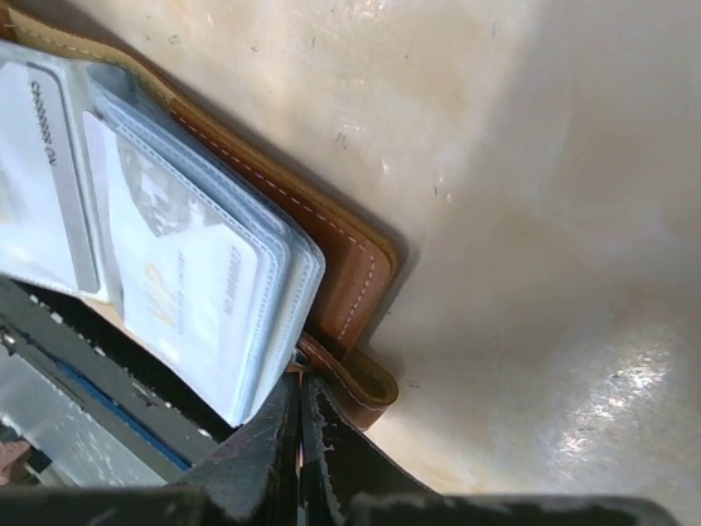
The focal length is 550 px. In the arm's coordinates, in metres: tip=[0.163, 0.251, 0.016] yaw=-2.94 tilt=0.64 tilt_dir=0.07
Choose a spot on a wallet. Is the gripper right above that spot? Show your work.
Wallet: pixel (354, 246)
Where the gripper would land: (317, 365)
Gap right in the picture ≈ 0.012 m
Gap up in the picture ≈ 0.052 m
Picture right, in the arm's axes = (cos(yaw), sin(yaw)) = (cos(-2.94), sin(-2.94)) = (-0.980, -0.200)
Picture up, in the arm's axes = (-sin(yaw), cos(yaw)) = (0.200, -0.980)
Move = gap right × picture right + gap up × picture up = 0.012 × (-0.980, -0.200) + 0.052 × (0.200, -0.980) = (-0.001, -0.053) m
New position = tip + move = (0.163, 0.251) + (-0.001, -0.053) = (0.162, 0.198) m
Length of the move = √((-0.001)² + (-0.053)²) = 0.053 m
Lined up (within 0.02 m)? 0.053 ≥ 0.02, so no
